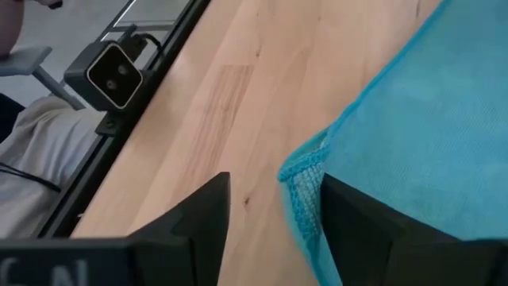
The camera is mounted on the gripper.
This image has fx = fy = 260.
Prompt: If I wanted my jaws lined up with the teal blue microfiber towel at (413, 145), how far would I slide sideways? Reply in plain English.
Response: 3.5 inches right to line up with the teal blue microfiber towel.

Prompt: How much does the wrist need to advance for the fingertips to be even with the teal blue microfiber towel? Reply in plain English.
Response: Approximately 2.0 inches.

